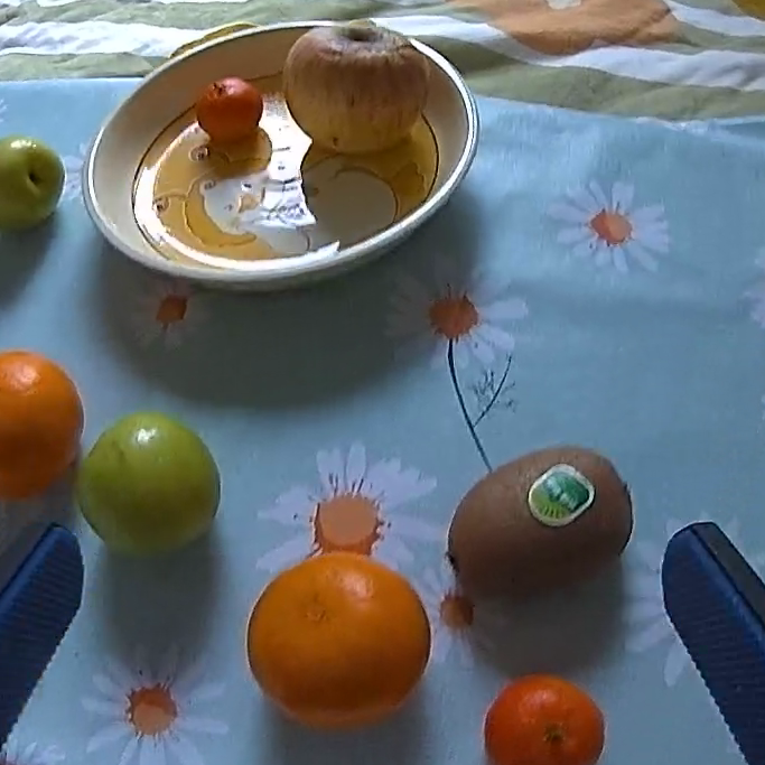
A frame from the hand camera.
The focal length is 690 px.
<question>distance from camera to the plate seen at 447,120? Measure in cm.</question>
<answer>34.4 cm</answer>
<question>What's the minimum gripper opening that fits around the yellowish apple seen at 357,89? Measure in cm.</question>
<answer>7.1 cm</answer>
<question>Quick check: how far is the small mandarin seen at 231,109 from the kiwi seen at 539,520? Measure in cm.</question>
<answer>26.0 cm</answer>
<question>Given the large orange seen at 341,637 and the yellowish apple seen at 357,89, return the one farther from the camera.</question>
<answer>The yellowish apple</answer>
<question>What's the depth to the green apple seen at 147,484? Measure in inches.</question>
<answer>8.5 in</answer>
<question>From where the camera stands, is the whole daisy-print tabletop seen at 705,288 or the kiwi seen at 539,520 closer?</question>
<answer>The kiwi</answer>
